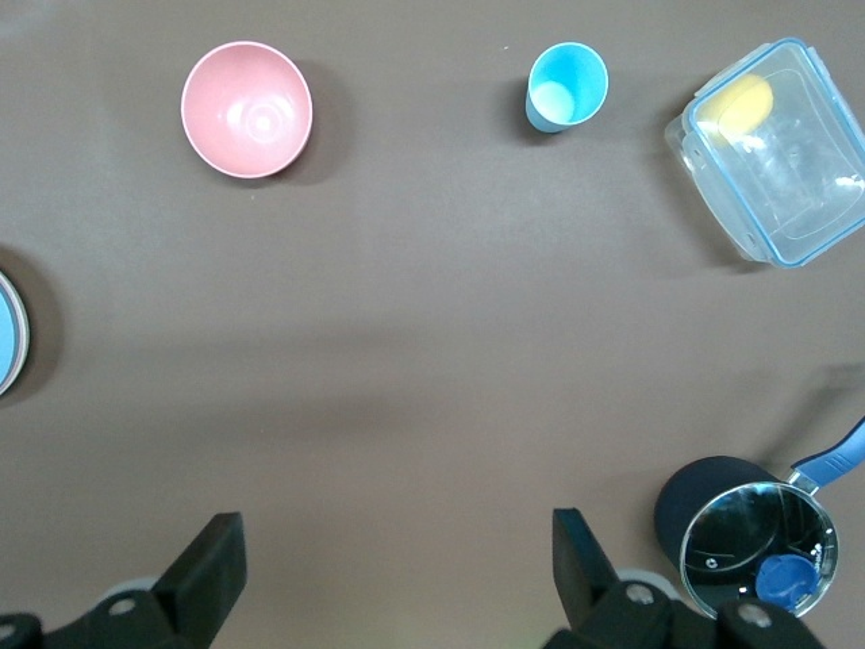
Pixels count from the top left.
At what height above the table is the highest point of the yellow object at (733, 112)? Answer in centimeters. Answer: approx. 6.8 centimeters
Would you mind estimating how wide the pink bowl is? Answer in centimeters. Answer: approx. 13.2 centimeters
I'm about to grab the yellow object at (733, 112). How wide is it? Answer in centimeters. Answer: approx. 5.1 centimeters
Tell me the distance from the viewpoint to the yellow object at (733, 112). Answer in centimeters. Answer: approx. 51.1 centimeters
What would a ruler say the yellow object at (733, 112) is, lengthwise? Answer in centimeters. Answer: approx. 7.8 centimeters
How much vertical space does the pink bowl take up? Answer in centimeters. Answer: approx. 4.3 centimeters
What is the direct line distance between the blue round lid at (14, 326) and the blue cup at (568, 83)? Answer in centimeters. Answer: approx. 67.3 centimeters
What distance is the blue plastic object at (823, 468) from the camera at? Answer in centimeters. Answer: approx. 54.9 centimeters
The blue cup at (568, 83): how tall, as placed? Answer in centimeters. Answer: approx. 6.3 centimeters
